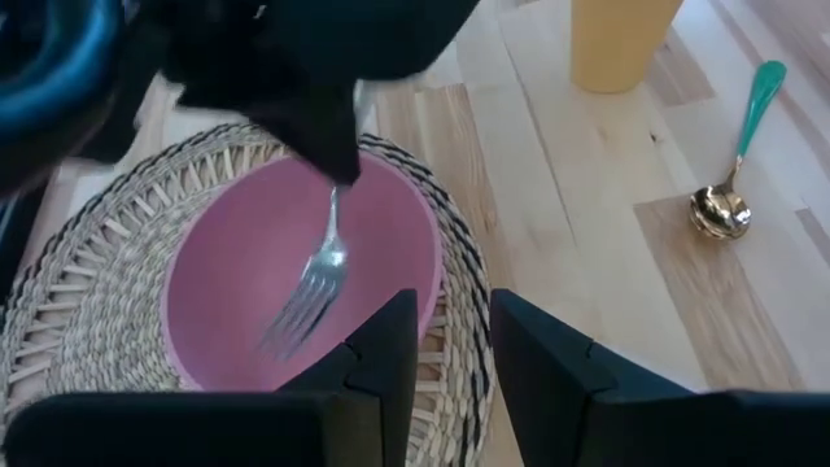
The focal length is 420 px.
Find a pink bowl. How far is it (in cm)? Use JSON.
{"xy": [252, 240], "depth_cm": 26.2}
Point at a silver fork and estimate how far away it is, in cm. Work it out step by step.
Pixel: (313, 297)
Opposite edges: (303, 269), (341, 286)
Span in the image = √((341 - 303)² + (286 - 269)²) = 42 px
Actual span ≈ 2.9 cm
Distance = focal length · actual span / span in the image = 420 · 2.9 / 42 = 29.0 cm
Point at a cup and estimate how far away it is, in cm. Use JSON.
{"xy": [617, 26], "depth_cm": 27.3}
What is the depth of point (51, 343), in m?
0.309
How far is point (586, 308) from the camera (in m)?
0.254
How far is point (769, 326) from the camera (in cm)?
23.2
